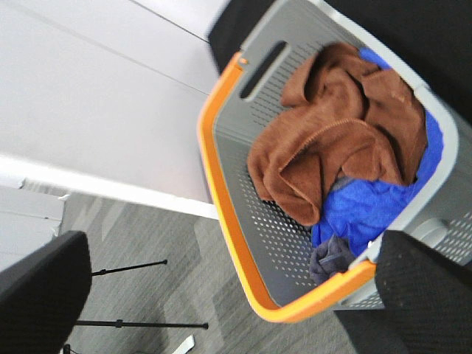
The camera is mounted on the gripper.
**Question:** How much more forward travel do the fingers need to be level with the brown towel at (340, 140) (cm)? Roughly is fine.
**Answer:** I'd say 32 cm.

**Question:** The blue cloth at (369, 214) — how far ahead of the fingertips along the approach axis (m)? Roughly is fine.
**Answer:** The blue cloth at (369, 214) is 0.28 m ahead.

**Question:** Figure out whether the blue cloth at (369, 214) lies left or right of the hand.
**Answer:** Easy: right.

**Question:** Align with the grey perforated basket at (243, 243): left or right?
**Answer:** Confirmed: right.

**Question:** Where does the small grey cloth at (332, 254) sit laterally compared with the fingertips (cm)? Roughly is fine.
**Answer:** Something like 13 cm to the right.

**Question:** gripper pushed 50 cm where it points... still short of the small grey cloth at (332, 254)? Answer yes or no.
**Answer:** no

